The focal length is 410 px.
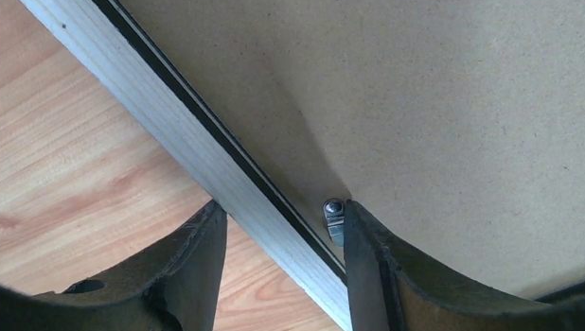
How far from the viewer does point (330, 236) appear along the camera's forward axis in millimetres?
159

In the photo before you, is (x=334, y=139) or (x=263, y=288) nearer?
(x=334, y=139)

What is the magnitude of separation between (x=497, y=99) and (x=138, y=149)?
0.123 meters

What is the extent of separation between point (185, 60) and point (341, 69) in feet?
0.153

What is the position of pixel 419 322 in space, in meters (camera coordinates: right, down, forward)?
(0.020, 0.024, 0.064)

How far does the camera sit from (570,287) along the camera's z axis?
0.182 metres

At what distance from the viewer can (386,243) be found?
0.334ft

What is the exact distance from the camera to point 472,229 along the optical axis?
16.2 cm

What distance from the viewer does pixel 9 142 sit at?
0.470ft

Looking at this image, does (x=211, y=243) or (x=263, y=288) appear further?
(x=263, y=288)

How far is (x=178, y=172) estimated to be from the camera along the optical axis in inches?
6.04

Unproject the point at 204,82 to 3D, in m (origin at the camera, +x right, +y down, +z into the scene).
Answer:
(-0.027, -0.025, 0.125)

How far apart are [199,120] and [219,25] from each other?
1.09 inches

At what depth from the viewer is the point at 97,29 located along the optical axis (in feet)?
0.336

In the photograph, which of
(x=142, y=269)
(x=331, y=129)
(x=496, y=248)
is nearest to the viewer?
(x=142, y=269)

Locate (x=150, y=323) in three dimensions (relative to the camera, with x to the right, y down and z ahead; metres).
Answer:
(-0.022, 0.024, 0.062)

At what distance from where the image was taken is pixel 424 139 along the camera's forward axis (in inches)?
5.42

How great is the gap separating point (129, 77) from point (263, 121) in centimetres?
4.3

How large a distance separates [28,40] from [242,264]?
0.118 metres

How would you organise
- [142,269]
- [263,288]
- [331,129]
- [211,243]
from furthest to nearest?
[263,288], [331,129], [211,243], [142,269]

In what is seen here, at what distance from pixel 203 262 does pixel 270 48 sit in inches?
2.48

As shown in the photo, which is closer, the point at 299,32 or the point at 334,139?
the point at 299,32

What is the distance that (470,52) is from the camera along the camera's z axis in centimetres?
12.1
